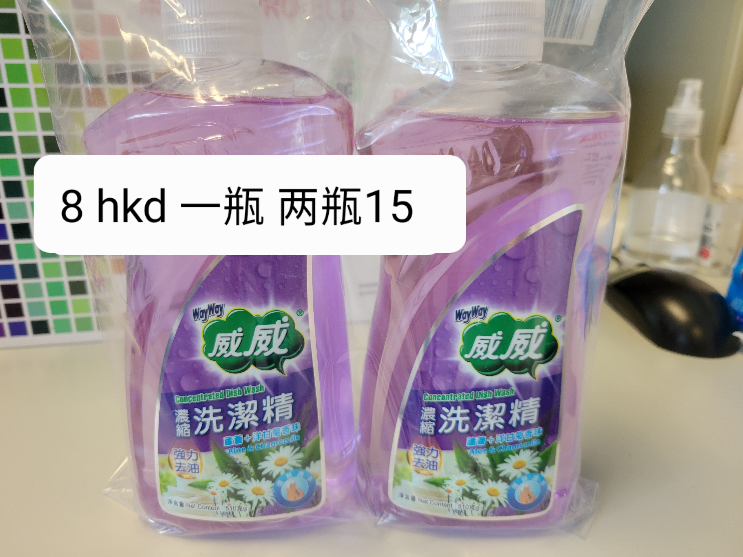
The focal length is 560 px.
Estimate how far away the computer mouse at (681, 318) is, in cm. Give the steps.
Edges: (605, 294), (735, 327)
Actual size ≈ 9.6 cm
Apparent size = √((735 − 605)² + (327 − 294)²) = 134 px
Distance = focal length × actual size ÷ apparent size = 560 × 9.6 ÷ 134 = 40.1 cm
